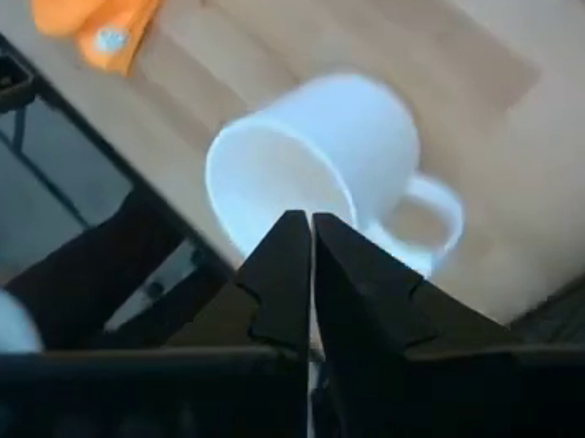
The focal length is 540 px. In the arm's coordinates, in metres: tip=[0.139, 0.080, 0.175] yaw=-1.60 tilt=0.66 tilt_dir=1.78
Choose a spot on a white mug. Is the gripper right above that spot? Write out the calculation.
White mug: at (318, 154)
Spot straight below the gripper: (545, 23)
Gap right in the picture ≈ -0.060 m
Gap up in the picture ≈ -0.046 m
Picture right, in the arm's axes = (cos(yaw), sin(yaw)) = (cos(-1.60), sin(-1.60)) = (-0.029, -1.000)
Picture up, in the arm's axes = (-sin(yaw), cos(yaw)) = (1.000, -0.029)
Move = gap right · picture right + gap up · picture up = -0.060 · (-0.029, -1.000) + (-0.046) · (1.000, -0.029) = (-0.044, 0.061) m
New position = tip + move = (0.139, 0.080) + (-0.044, 0.061) = (0.095, 0.141) m
Distance to move = √((-0.044)² + 0.061²) = 0.075 m
Lined up (within 0.02 m)? 0.075 ≥ 0.02, so no
